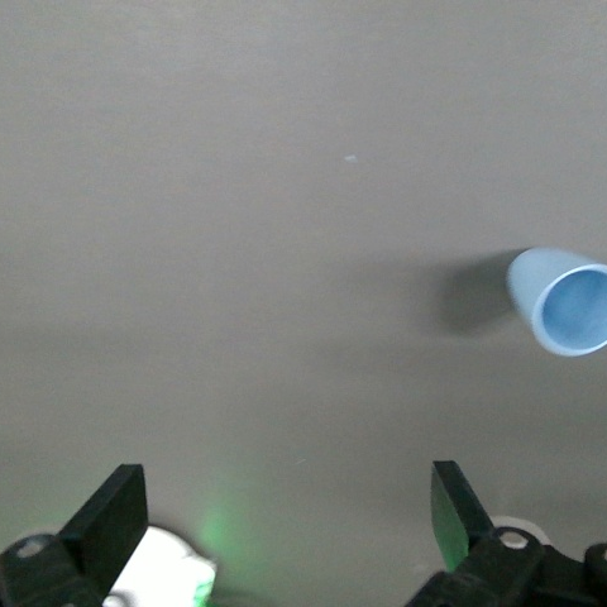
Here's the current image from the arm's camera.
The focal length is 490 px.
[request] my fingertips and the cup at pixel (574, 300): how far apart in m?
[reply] 0.396
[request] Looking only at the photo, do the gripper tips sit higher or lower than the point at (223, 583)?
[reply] higher
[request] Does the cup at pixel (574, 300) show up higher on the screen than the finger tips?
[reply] yes
